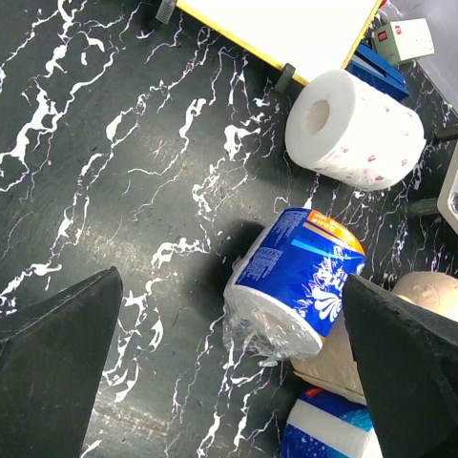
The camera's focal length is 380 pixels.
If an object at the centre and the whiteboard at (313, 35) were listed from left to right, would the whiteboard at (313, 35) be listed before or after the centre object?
After
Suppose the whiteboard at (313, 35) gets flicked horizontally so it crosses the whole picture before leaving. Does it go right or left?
Left
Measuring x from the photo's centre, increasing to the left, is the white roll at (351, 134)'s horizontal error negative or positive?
Negative
